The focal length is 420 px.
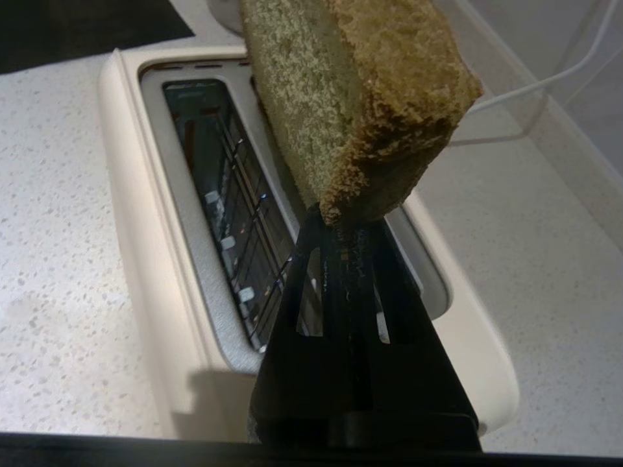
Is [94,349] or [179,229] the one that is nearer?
[179,229]

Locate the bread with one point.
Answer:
[352,97]

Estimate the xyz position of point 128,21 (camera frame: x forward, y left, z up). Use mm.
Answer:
(435, 192, 222)

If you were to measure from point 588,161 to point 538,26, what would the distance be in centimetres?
17.8

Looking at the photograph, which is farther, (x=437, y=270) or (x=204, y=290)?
(x=437, y=270)

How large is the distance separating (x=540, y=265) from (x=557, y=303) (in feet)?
0.131

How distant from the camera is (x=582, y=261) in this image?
1.443 feet

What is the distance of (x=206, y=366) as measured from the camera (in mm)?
126

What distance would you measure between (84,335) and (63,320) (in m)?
0.017

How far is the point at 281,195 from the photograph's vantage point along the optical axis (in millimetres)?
178

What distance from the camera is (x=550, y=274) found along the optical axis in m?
0.418

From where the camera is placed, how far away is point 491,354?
6.22 inches

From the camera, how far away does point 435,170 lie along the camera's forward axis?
0.450 meters

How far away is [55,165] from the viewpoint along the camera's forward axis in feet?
1.088

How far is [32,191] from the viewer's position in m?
0.315

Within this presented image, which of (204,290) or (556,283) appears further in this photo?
(556,283)

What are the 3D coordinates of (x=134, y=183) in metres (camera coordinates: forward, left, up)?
(0.161, 0.069, 0.019)
